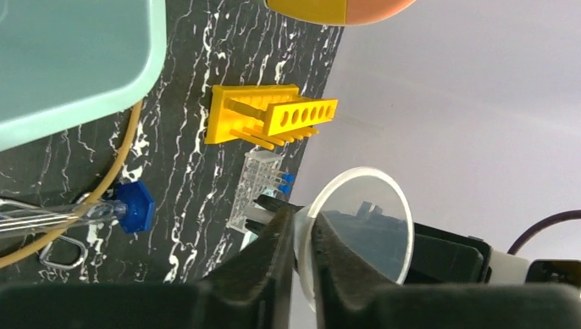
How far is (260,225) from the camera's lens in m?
0.196

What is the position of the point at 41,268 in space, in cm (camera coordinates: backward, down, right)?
(-34.3, 9.5, -22.8)

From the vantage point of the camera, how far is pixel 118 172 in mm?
385

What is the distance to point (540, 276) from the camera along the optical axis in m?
0.179

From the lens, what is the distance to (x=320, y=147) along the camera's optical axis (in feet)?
2.838

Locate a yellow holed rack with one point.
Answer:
(271, 115)

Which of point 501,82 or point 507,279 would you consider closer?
point 507,279

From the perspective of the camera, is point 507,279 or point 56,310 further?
point 507,279

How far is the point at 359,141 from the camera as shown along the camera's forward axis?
832 mm

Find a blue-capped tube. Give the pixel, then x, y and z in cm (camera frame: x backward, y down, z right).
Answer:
[130, 208], at (-37.3, 4.4, -15.9)

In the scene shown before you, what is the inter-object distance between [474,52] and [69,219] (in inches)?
29.93

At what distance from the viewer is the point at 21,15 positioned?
0.209 meters

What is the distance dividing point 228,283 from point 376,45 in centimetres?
85.0

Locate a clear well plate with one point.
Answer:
(257, 189)

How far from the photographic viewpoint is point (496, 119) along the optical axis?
0.726 m

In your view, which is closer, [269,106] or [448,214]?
[269,106]

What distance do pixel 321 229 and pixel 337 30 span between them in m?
0.741

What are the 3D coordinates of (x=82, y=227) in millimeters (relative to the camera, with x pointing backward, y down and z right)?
(-369, 63, -206)

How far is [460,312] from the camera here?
0.103 feet

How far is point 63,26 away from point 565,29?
833 mm
